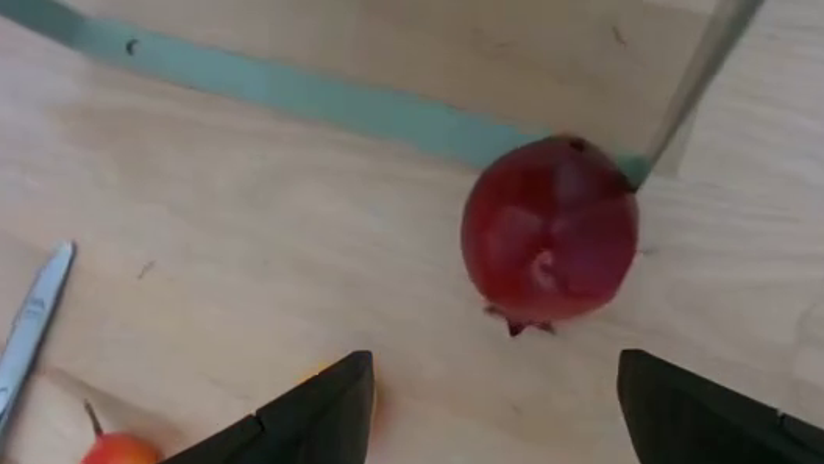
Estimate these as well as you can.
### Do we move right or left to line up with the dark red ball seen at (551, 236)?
right

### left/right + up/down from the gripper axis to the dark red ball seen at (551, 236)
right: 0.6 inches, then up: 1.0 inches

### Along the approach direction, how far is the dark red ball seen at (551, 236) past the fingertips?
0.7 inches

